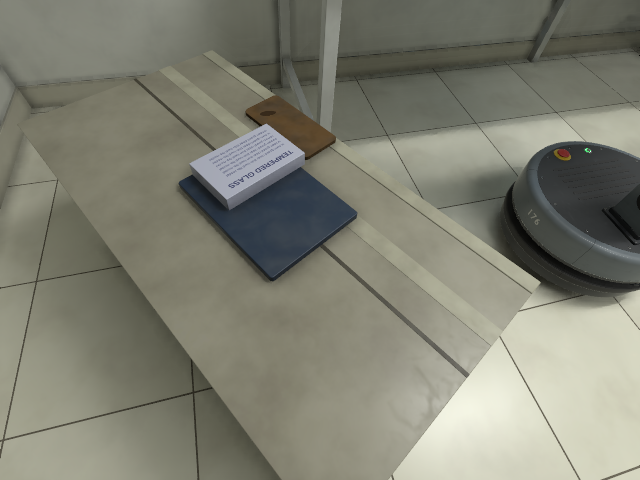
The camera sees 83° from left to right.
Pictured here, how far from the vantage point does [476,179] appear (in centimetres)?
128.2

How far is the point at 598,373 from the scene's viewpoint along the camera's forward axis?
901mm

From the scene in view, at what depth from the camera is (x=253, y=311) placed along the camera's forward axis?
0.511 metres

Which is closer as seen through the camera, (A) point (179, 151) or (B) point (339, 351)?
(B) point (339, 351)

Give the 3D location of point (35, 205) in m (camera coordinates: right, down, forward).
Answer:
(-0.888, -0.108, 1.120)

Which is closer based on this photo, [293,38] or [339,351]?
[339,351]

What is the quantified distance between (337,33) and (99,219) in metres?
0.649

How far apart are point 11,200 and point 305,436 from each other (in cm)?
123.6

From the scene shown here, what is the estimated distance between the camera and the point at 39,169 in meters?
1.209

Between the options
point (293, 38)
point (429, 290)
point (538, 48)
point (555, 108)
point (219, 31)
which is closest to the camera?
point (429, 290)

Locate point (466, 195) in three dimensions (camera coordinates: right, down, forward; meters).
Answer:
(0.504, -0.153, 1.235)

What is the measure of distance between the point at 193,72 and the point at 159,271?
0.546m

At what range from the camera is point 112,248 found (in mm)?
560

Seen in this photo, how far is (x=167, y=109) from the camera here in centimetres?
76.5

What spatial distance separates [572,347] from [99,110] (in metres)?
1.265

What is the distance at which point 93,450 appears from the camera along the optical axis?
756 millimetres

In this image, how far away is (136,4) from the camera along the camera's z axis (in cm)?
121.4

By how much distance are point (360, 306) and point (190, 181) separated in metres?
0.366

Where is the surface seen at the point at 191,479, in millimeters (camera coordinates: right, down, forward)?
(-263, 491, 735)

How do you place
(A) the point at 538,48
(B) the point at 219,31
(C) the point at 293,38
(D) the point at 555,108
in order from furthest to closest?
(A) the point at 538,48 → (D) the point at 555,108 → (C) the point at 293,38 → (B) the point at 219,31

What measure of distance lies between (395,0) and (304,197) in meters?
1.227

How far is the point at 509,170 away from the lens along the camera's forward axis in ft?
4.324
